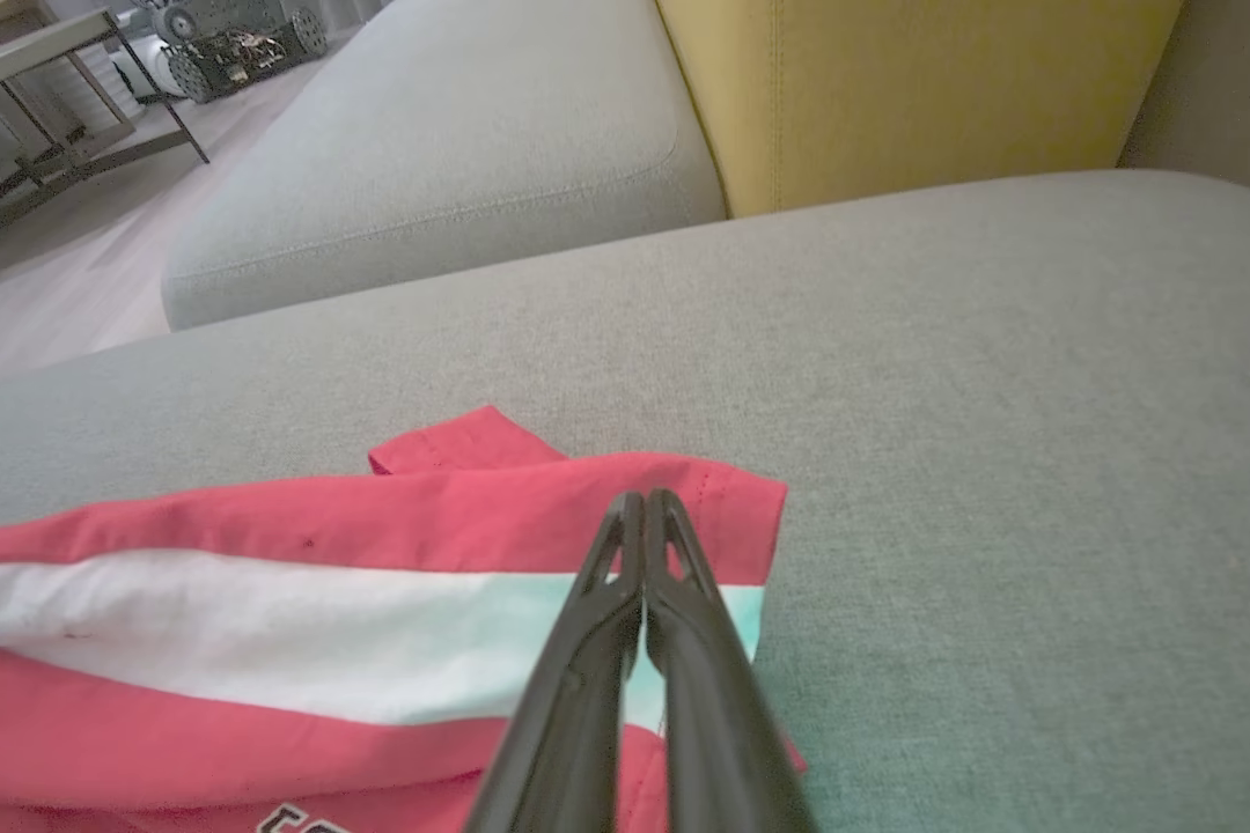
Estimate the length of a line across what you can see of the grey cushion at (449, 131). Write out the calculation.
Real size ≈ 49.8 cm
Edges: (228, 176), (683, 84)
Size in the image = √((683 - 228)² + (176 - 84)²) = 464 px
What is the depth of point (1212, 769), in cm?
13.0
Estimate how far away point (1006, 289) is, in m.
0.249
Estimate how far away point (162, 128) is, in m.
2.337
